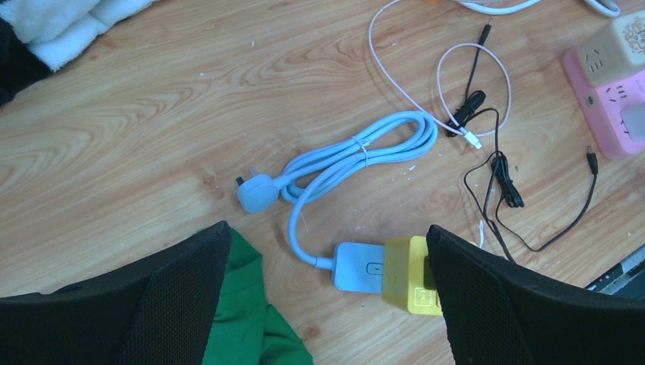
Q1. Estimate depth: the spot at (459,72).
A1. 39.5 centimeters

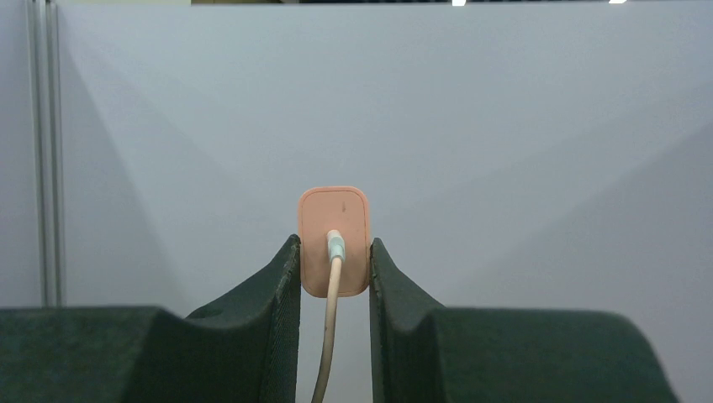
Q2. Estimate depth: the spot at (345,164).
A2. 65.1 centimeters

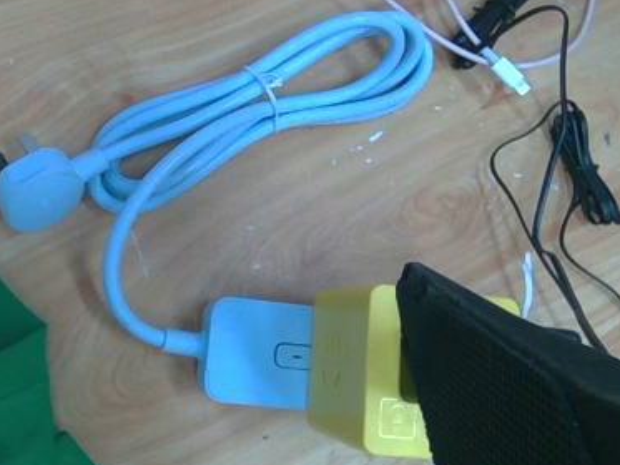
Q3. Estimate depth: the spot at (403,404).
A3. 26.1 centimeters

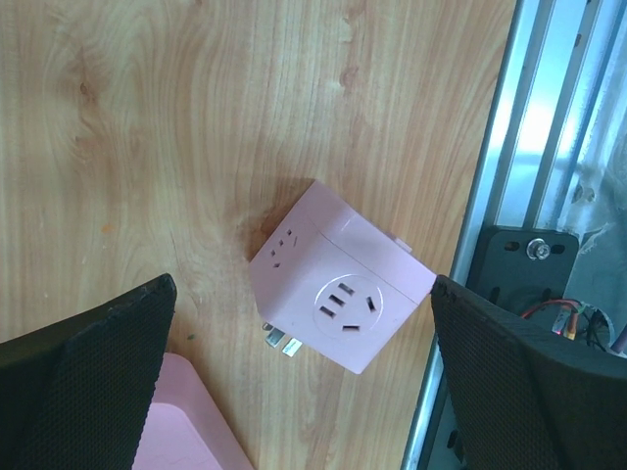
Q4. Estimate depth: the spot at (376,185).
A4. 23.0 centimeters

